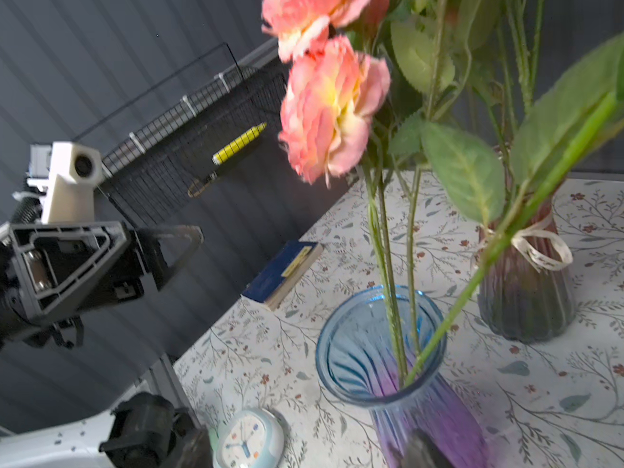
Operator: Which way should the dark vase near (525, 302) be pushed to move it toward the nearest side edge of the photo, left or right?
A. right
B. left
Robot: A
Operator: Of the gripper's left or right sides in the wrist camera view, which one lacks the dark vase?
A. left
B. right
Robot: A
